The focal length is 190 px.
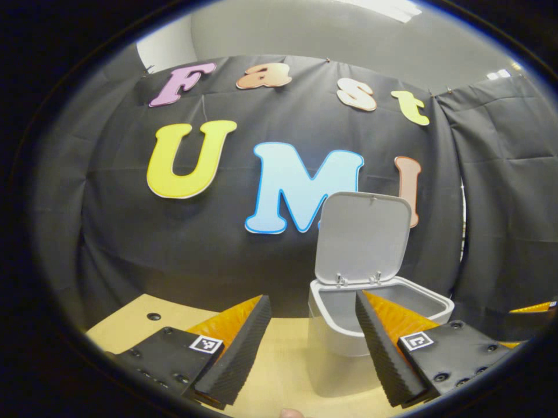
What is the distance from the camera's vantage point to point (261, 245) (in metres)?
0.59

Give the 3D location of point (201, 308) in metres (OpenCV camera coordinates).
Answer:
(-0.319, 0.423, 0.577)

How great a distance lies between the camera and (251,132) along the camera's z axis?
0.62 meters

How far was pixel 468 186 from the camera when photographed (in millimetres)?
564

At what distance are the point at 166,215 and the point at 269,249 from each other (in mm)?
391

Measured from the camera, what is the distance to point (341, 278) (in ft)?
1.09

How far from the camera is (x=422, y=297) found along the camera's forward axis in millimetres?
219

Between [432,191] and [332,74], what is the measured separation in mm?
808

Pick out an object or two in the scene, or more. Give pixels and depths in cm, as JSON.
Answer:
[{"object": "bin", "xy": [334, 348], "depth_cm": 16.7}]

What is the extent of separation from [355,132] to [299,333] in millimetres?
868

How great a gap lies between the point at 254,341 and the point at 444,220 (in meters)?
0.93

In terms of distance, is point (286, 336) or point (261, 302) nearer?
point (261, 302)

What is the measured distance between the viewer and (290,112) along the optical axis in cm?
63.8

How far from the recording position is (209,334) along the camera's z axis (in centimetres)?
7.7

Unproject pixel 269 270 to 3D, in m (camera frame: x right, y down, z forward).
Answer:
(-0.035, 0.230, 0.590)

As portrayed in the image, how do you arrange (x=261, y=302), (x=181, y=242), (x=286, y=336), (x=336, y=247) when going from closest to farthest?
(x=261, y=302)
(x=336, y=247)
(x=286, y=336)
(x=181, y=242)

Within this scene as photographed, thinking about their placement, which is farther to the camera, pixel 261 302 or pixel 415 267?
pixel 415 267

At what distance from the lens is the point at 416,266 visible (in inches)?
23.22
